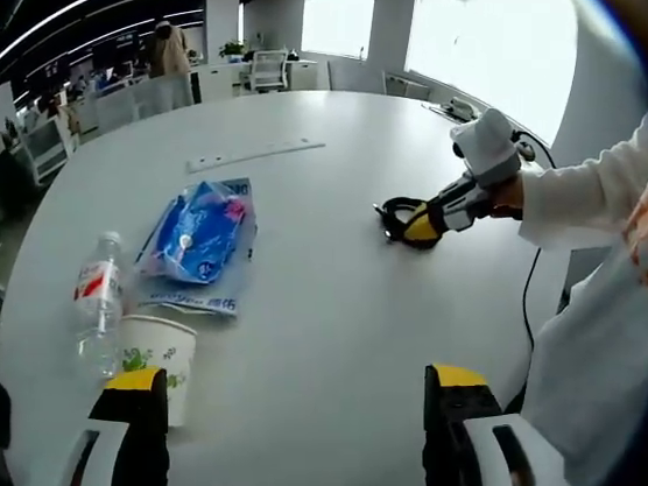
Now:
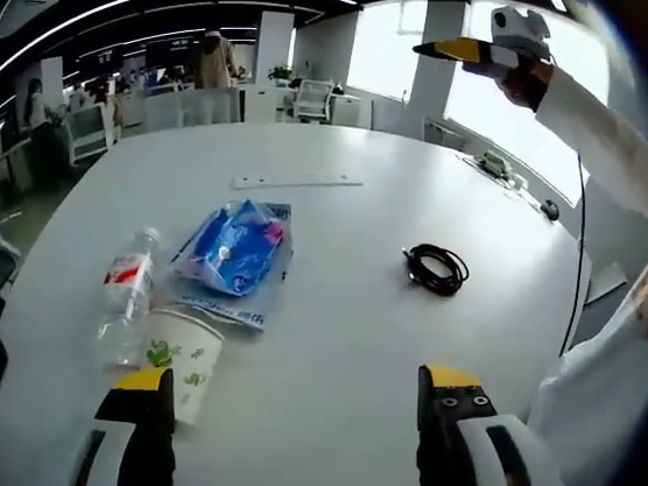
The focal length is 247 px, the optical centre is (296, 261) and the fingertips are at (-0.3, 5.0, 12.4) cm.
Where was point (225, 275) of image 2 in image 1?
[188, 265]
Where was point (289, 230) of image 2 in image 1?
[251, 204]
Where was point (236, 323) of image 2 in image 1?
[207, 312]
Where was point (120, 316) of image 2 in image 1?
[95, 329]
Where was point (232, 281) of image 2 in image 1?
[197, 269]
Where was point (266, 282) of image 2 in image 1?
[232, 264]
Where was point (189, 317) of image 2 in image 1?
[156, 318]
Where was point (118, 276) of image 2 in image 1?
[85, 290]
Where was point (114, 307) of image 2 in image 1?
[89, 320]
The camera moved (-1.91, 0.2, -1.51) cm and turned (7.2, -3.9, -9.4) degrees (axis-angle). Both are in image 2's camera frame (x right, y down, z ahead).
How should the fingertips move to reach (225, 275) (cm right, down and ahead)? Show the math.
Match in image 1: (188, 265)
Lens distortion: too large to triangulate
Depth by eye: about 26.4 cm
Right of the camera: about -7.8 cm
Down from the camera: about 1.5 cm
From the fingertips = (right, down, depth) - fingertips = (-7.8, 1.5, 26.4) - (-0.3, 5.0, 12.4) = (-7.5, -3.5, 14.0) cm
If I closed now, would that point be between the fingertips? no
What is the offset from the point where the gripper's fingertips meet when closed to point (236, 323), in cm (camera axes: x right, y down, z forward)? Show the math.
Match in image 1: (207, 312)
Lens distortion: too large to triangulate
Depth by eye: about 22.9 cm
Right of the camera: about -5.8 cm
Down from the camera: about 6.0 cm
From the fingertips = (right, down, depth) - fingertips = (-5.8, 6.0, 22.9) - (-0.3, 5.0, 12.4) = (-5.5, 1.0, 10.5) cm
If I closed now, would that point be between the fingertips? no
